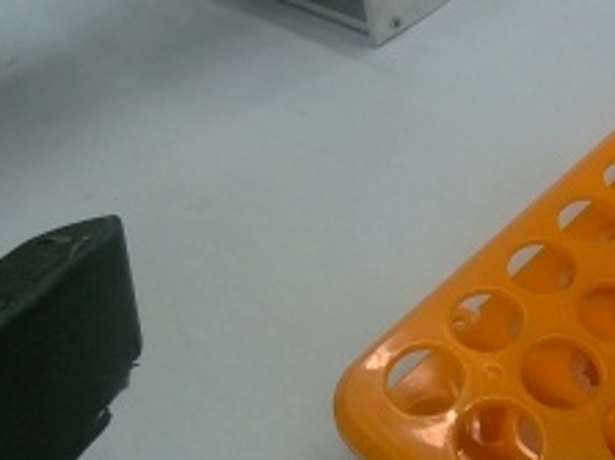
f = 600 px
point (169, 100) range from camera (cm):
35.3
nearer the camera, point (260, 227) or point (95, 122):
point (260, 227)
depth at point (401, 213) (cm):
24.9
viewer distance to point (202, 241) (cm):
26.6
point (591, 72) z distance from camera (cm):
28.3
